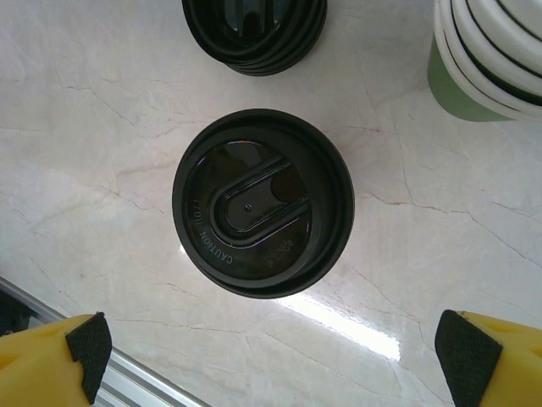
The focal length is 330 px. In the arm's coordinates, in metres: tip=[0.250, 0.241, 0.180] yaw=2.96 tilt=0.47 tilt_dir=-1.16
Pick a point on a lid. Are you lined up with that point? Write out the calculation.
Lid: pixel (262, 203)
Going straight down, the gripper lands at: (306, 276)
Gap right in the picture ≈ -0.018 m
Gap up in the picture ≈ 0.032 m
Picture right, in the arm's axes = (cos(yaw), sin(yaw)) = (cos(2.96), sin(2.96)) = (-0.984, 0.181)
Picture up, in the arm's axes = (-sin(yaw), cos(yaw)) = (-0.181, -0.984)
Move = gap right × picture right + gap up × picture up = -0.018 × (-0.984, 0.181) + 0.032 × (-0.181, -0.984) = (0.012, -0.035) m
Goal = tip + move = (0.250, 0.241) + (0.012, -0.035) = (0.262, 0.206) m
Distance to move = √(0.012² + (-0.035)²) = 0.037 m
Lined up (within 0.02 m)? 0.037 ≥ 0.02, so no
